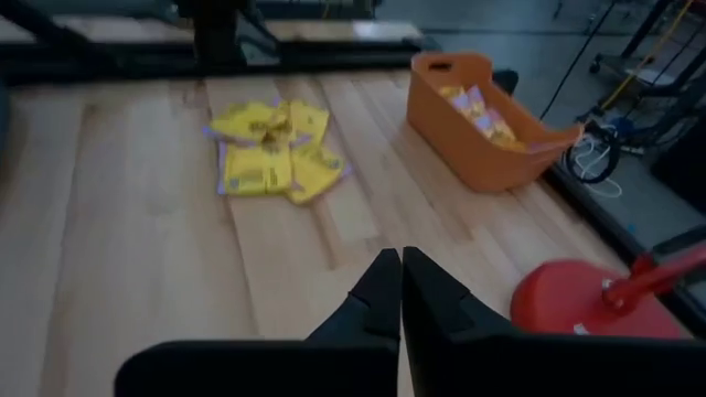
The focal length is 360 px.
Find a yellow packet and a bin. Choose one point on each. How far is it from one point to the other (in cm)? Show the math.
Yellow packet: at (320, 165), depth ≈ 39.5 cm
Bin: at (493, 169), depth ≈ 39.1 cm
Offset in the image plane ≈ 19.0 cm
Depth offset = 39.5 - 39.1 = 0.4 cm
Total distance = √(offset in the image plane² + depth offset²) = √(19.0² + 0.4²) = 19.0 cm
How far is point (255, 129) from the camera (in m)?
0.408
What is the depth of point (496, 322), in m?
0.062
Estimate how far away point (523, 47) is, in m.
3.050
